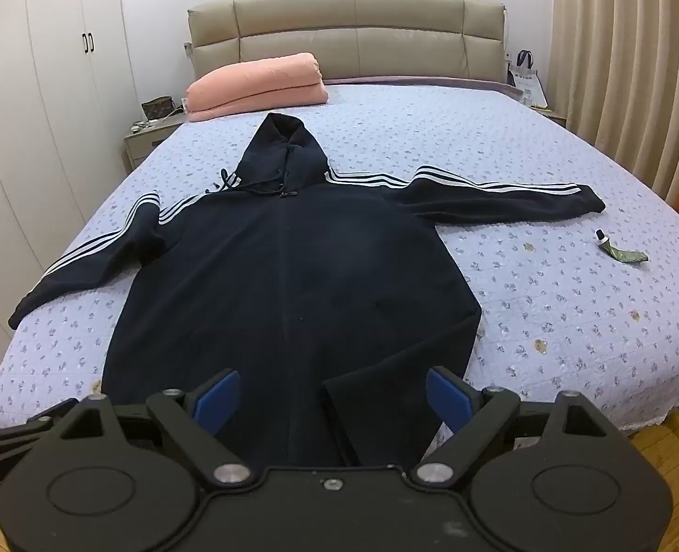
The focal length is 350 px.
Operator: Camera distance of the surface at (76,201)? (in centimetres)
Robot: The surface at (76,201) sits about 132.9 cm away.
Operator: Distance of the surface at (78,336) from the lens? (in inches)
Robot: Its depth is about 17.4 in.
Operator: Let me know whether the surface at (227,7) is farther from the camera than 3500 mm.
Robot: No.
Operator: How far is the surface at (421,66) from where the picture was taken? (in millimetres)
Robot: The surface at (421,66) sits about 1720 mm away.
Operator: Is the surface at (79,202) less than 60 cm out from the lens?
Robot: No.
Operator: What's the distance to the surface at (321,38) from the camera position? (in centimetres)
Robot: I'd estimate 161.3 cm.
